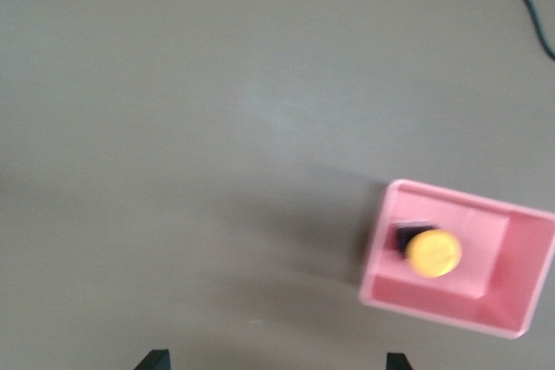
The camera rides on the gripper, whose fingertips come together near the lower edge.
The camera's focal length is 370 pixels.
Input: Along the gripper's pointing direction, would the yellow button lie beyond a 0.071 meters advance?
[A] No
[B] Yes
Output: [B] Yes
Input: How far up or down in the gripper frame must the TCP shift to be aligned with the yellow button?
[A] down 0.025 meters
[B] up 0.025 meters
Output: [B] up 0.025 meters
Input: Which direction and how far sideways to align the fingertips with the yellow button?
[A] right 0.113 meters
[B] left 0.113 meters
Output: [A] right 0.113 meters
